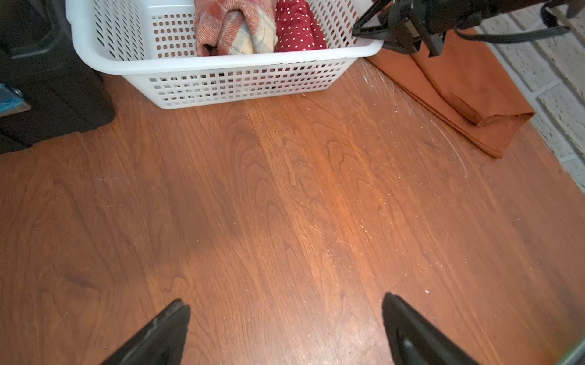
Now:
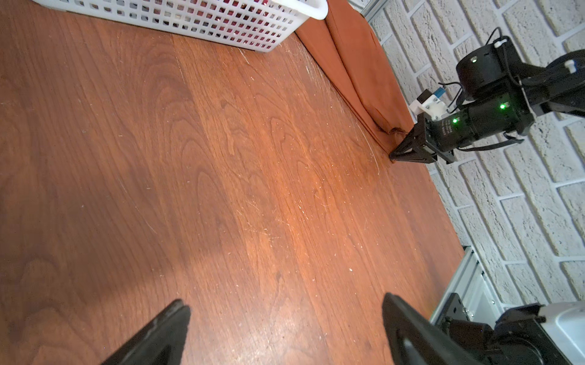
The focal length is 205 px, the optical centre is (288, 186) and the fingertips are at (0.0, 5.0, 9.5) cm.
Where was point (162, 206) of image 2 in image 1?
[244, 236]
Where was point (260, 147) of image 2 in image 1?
[319, 173]
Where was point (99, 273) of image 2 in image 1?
[210, 288]
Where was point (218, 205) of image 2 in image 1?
[285, 231]
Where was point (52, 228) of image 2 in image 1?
[183, 256]
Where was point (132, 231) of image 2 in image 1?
[227, 256]
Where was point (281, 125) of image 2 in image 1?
[339, 147]
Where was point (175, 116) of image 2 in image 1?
[248, 162]
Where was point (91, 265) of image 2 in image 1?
[205, 281]
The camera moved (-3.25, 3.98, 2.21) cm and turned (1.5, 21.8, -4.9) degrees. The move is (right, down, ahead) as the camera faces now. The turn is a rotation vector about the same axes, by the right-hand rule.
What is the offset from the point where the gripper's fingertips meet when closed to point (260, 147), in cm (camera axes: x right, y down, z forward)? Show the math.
In image 1: (319, 173)
Lens distortion: small, but non-square pixels can throw off triangulation
Estimated depth ≈ 28.4 cm
Right of the camera ≈ -3.8 cm
Down from the camera ≈ -5.1 cm
Offset = (right, down, depth) - fingertips = (-3.8, -5.1, 28.4) - (0.0, 5.0, 9.5) = (-3.8, -10.1, 18.9) cm
If I closed now, would that point be between the fingertips? no
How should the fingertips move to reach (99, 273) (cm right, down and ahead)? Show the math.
In image 1: (210, 288)
Lens distortion: small, but non-square pixels can throw off triangulation
Estimated depth ≈ 16.3 cm
Right of the camera ≈ -15.1 cm
Down from the camera ≈ 6.5 cm
Offset = (right, down, depth) - fingertips = (-15.1, 6.5, 16.3) - (0.0, 5.0, 9.5) = (-15.1, 1.5, 6.8) cm
If I closed now, would that point be between the fingertips? no
